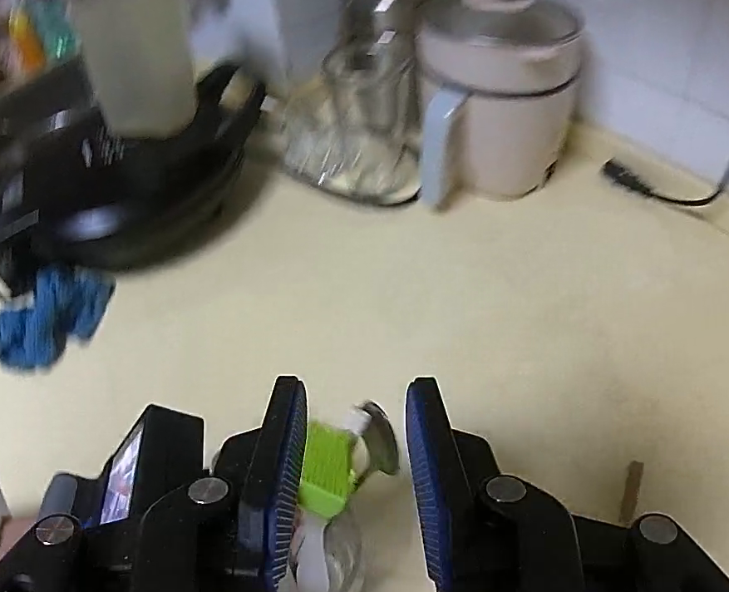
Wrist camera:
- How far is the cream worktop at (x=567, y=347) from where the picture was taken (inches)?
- 16.1 inches
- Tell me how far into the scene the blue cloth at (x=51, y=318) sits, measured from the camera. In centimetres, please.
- 42.1 centimetres
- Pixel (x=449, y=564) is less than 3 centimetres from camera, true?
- no
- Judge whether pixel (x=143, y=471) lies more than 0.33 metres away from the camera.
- no
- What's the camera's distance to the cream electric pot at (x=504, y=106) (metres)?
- 0.438 metres
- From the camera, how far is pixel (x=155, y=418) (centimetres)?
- 23.2 centimetres
